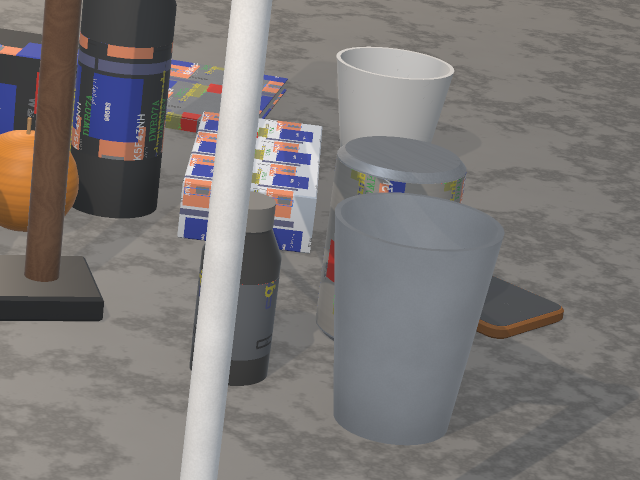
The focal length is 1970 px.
Query: depth check: the cup at (406, 310) beyond the point at (298, 248)? Yes or no?
Result: No.
Query: Tell me the distance between the camera and the point at (320, 202). Answer in a sentence.
Result: It's 1.37 meters away.
Query: The point at (513, 303) is how far from the camera? Answer in a sentence.
Result: That's 1.20 meters.
